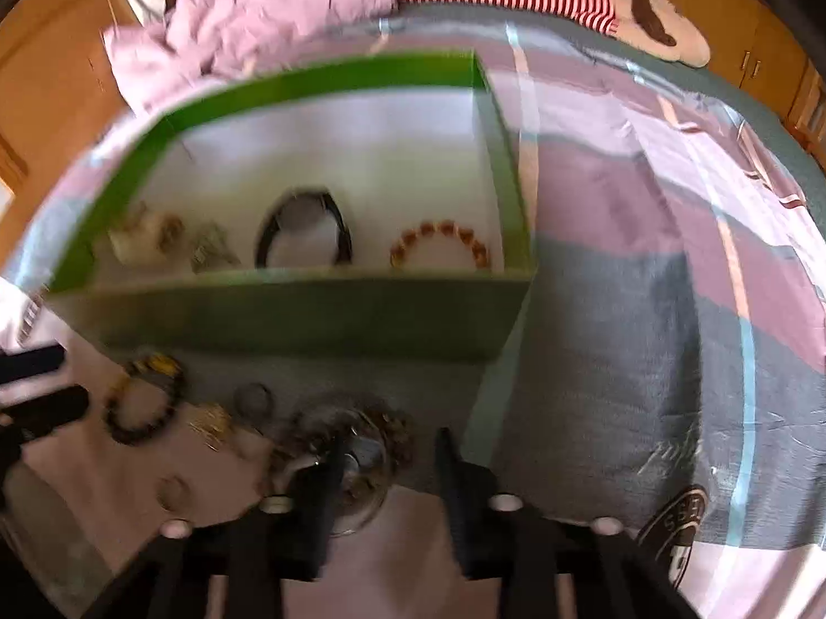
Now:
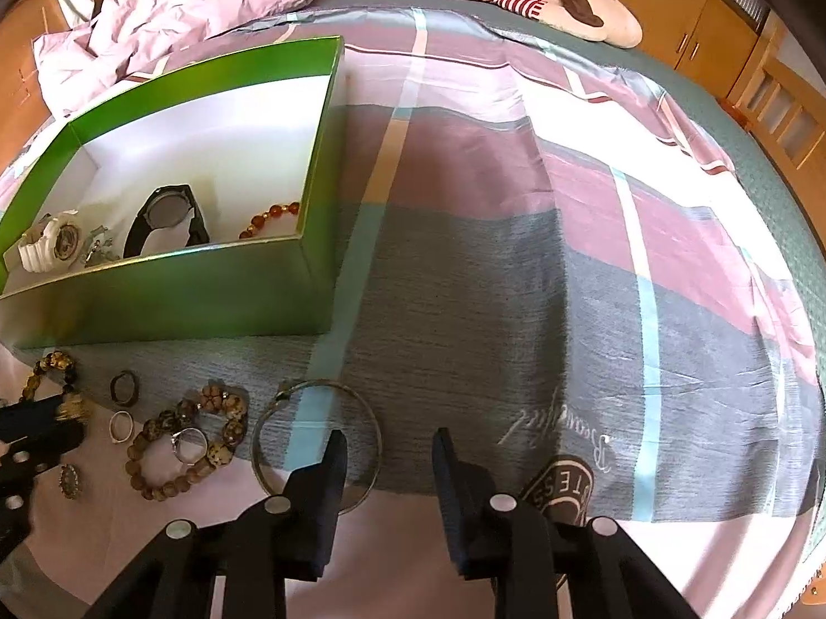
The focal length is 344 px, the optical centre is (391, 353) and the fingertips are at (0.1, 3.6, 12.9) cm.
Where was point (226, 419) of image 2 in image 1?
[389, 443]
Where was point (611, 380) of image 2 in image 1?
[720, 417]
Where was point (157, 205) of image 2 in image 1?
[290, 209]
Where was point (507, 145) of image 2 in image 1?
[630, 181]
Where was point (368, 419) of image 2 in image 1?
[533, 450]
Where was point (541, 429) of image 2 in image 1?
[674, 460]
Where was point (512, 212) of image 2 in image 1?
[646, 251]
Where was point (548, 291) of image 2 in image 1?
[683, 333]
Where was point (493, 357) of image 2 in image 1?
[637, 393]
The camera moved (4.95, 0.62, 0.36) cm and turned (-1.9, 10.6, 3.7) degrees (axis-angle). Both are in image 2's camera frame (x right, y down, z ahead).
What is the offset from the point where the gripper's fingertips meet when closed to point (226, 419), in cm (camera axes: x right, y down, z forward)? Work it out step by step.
In image 1: (389, 443)
Lens distortion: too large to triangulate
Depth by eye ≈ 14.7 cm
Right of the camera ≈ -7.8 cm
Down from the camera ≈ 3.1 cm
From the fingertips = (right, down, depth) - fingertips = (-7.8, 3.1, 14.7) - (0.1, 3.6, 12.9) = (-7.9, -0.5, 1.8) cm
If I closed now, would that point be between the fingertips? no
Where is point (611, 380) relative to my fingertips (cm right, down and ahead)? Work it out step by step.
In image 1: (720, 417)
Lens distortion: too large to triangulate
Depth by eye ≈ 15.9 cm
Right of the camera ≈ 12.0 cm
Down from the camera ≈ 1.5 cm
From the fingertips = (right, down, depth) - fingertips = (12.0, 1.5, 15.9) - (0.1, 3.6, 12.9) = (11.9, -2.1, 3.0) cm
If I closed now, would that point be between the fingertips? no
